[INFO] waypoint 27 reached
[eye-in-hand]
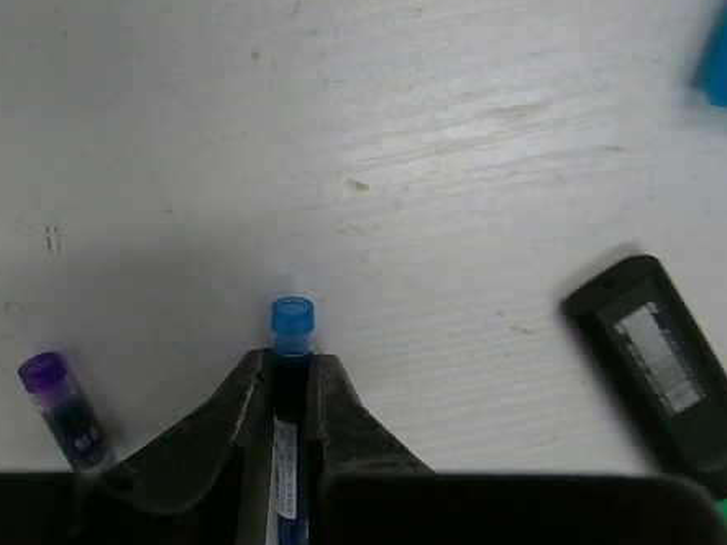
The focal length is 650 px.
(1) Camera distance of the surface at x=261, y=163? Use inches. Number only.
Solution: 5.3
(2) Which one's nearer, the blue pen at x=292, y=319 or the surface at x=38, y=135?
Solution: surface at x=38, y=135
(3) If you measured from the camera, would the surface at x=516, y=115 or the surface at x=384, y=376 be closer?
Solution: surface at x=516, y=115
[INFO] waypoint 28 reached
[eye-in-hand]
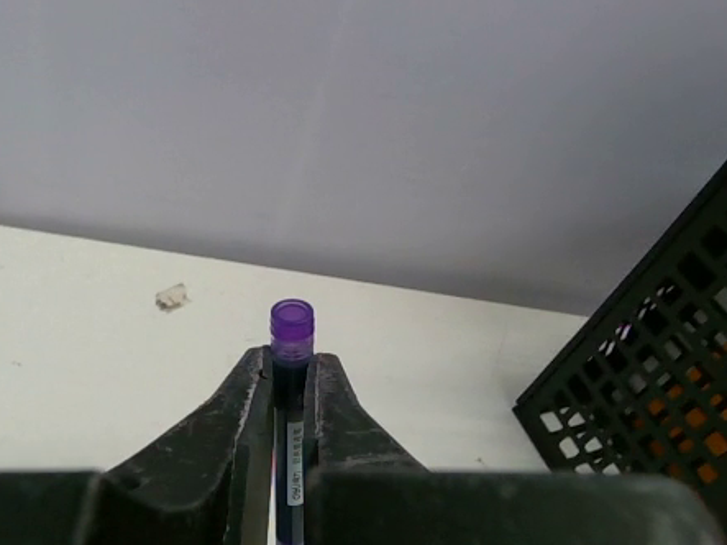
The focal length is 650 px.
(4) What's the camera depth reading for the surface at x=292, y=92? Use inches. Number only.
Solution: 17.8
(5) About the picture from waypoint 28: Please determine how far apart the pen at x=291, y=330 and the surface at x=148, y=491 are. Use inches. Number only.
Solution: 2.7
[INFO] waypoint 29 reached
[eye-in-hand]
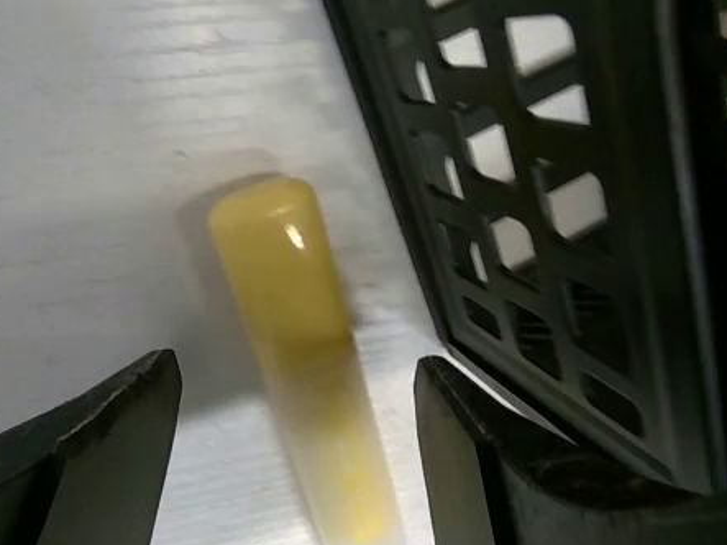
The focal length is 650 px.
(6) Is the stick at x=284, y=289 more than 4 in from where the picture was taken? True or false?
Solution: true
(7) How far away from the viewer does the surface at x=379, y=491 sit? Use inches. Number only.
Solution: 6.7
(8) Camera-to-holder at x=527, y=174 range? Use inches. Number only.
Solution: 4.1
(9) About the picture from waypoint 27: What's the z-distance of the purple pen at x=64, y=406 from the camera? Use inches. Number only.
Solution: 5.7
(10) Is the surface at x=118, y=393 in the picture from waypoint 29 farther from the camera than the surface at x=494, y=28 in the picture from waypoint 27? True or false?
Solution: false
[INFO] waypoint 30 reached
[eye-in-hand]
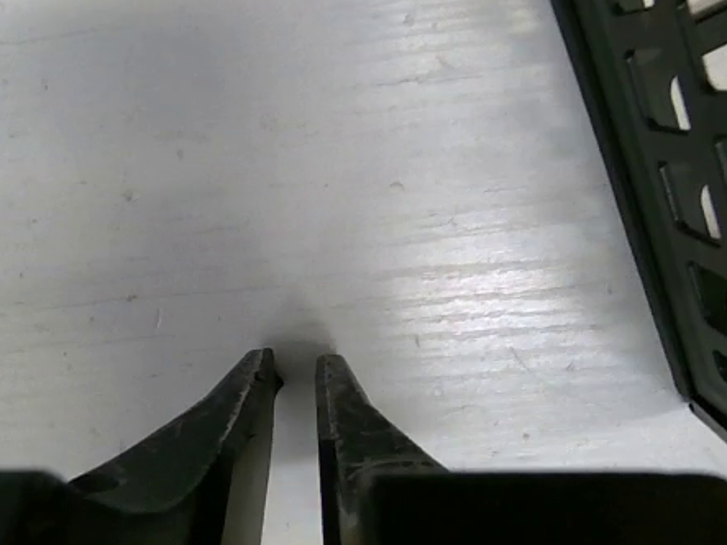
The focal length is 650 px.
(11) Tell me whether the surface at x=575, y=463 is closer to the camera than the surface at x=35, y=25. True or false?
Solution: false
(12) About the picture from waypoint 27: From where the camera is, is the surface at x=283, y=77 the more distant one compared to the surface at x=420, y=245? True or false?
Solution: false
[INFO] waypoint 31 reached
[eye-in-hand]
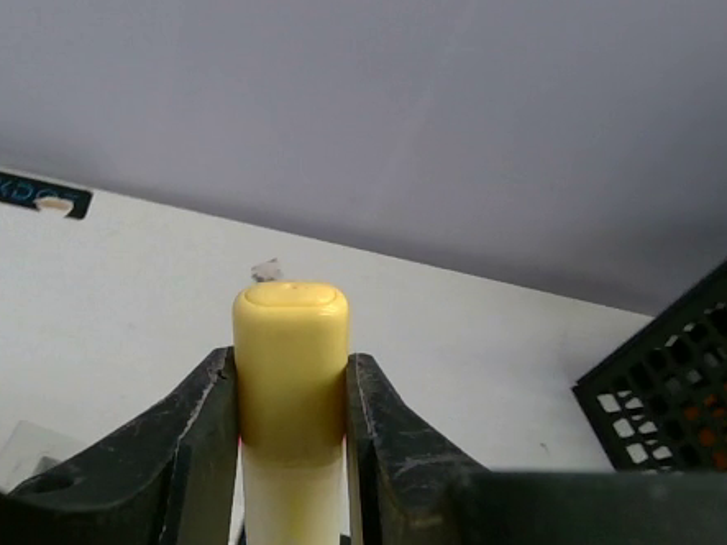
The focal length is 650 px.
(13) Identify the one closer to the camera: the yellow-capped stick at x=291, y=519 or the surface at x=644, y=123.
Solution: yellow-capped stick at x=291, y=519
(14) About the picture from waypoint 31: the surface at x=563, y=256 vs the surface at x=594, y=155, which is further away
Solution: surface at x=563, y=256
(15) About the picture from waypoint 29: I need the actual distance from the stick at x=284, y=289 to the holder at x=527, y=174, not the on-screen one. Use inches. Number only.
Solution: 2.3
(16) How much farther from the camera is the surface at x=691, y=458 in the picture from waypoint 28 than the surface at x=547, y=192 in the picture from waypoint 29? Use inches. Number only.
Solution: 11.4
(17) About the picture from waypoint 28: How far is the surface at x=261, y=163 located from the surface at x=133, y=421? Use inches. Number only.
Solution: 8.3
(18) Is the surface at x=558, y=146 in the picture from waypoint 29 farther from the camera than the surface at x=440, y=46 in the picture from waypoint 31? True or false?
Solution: false
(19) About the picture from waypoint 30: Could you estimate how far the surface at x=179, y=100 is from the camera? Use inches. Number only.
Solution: 5.1
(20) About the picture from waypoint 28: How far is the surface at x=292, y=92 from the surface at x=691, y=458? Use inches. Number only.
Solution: 13.7
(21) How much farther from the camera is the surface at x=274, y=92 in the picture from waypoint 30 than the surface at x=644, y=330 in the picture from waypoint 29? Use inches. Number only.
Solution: 1.4
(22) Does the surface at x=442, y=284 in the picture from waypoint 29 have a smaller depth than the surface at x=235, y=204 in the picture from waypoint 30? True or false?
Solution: false
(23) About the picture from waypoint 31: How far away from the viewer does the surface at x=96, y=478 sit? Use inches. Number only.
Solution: 2.9
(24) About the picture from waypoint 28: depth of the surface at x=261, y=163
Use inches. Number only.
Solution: 19.4
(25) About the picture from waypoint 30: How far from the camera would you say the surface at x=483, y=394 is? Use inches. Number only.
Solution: 6.1
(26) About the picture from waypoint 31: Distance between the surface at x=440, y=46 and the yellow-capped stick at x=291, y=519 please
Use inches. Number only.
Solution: 15.2
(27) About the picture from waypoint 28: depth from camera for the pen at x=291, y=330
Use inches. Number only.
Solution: 5.3
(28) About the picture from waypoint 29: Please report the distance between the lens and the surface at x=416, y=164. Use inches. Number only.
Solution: 5.5
